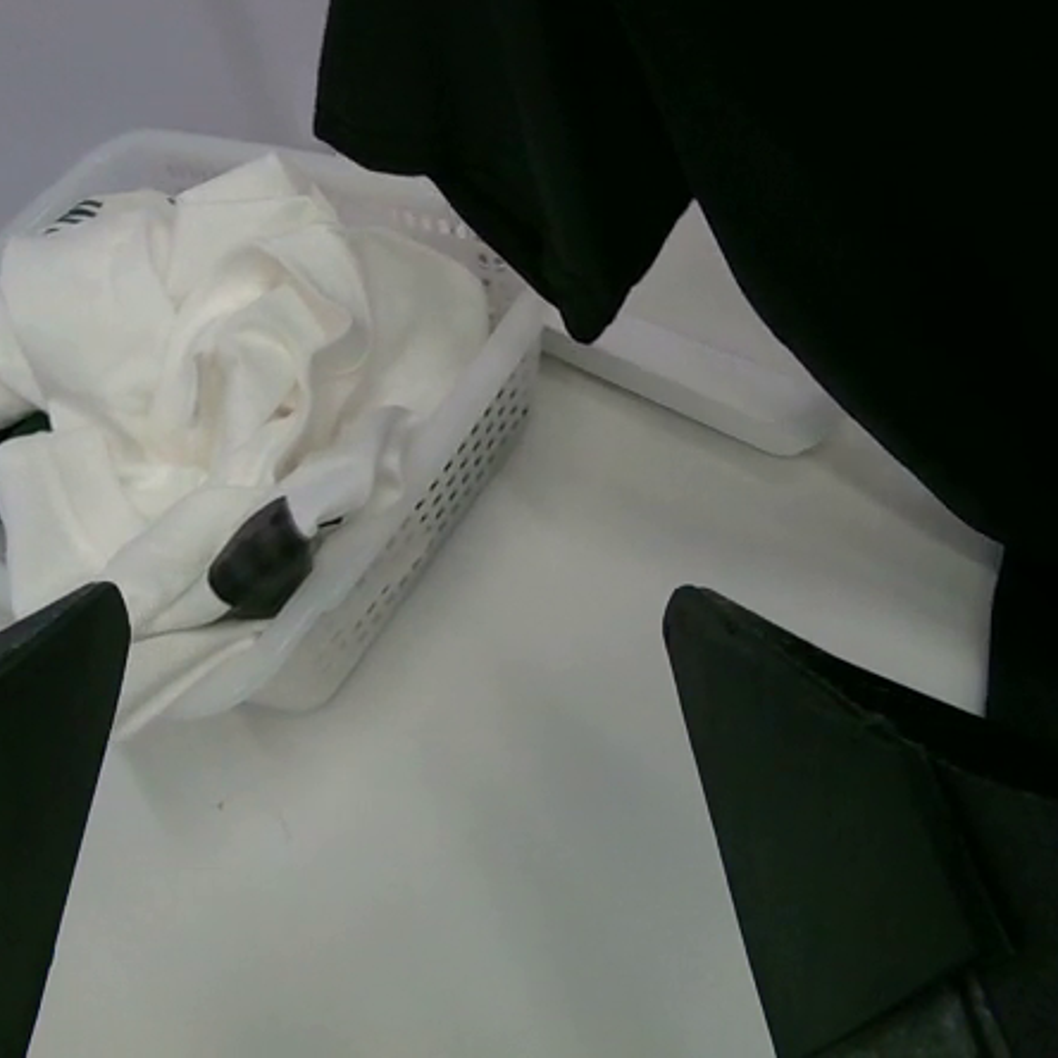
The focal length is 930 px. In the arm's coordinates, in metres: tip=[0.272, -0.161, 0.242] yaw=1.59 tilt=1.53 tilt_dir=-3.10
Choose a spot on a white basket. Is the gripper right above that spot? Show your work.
White basket: at (265, 670)
Where the gripper would land: (625, 939)
Error right in the image ≈ -0.096 m
Error up in the image ≈ 0.068 m
Image right, in the arm's axes = (cos(yaw), sin(yaw)) = (cos(1.59), sin(1.59)) = (-0.019, 1.000)
Image up, in the arm's axes = (-sin(yaw), cos(yaw)) = (-1.000, -0.019)
Move = error right × image right + error up × image up = -0.096 × (-0.019, 1.000) + 0.068 × (-1.000, -0.019) = (-0.066, -0.097) m
New position = tip + move = (0.272, -0.161) + (-0.066, -0.097) = (0.206, -0.258) m
Length of the move = √((-0.066)² + (-0.097)²) = 0.117 m
Lined up (within 0.02 m)? 0.117 ≥ 0.02, so no
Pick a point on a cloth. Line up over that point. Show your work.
Cloth: at (229, 353)
Where the gripper would land: (625, 939)
Error right in the image ≈ -0.106 m
Error up in the image ≈ 0.186 m
Image right, in the arm's axes = (cos(yaw), sin(yaw)) = (cos(1.59), sin(1.59)) = (-0.019, 1.000)
Image up, in the arm's axes = (-sin(yaw), cos(yaw)) = (-1.000, -0.019)
Move = error right × image right + error up × image up = -0.106 × (-0.019, 1.000) + 0.186 × (-1.000, -0.019) = (-0.184, -0.110) m
New position = tip + move = (0.272, -0.161) + (-0.184, -0.110) = (0.088, -0.271) m
Length of the move = √((-0.184)² + (-0.110)²) = 0.214 m
Lined up already (within 0.02 m)? 0.214 ≥ 0.02, so no
